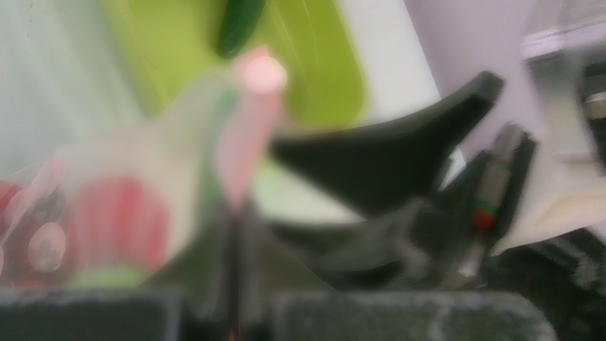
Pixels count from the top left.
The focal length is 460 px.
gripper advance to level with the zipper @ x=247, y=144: 17 millimetres
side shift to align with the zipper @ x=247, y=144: right by 4 millimetres
